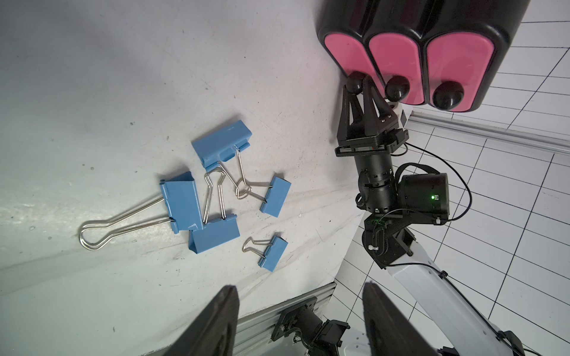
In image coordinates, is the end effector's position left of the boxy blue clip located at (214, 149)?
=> no
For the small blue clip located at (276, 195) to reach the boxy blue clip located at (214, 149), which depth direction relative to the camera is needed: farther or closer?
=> closer
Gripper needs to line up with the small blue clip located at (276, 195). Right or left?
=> left
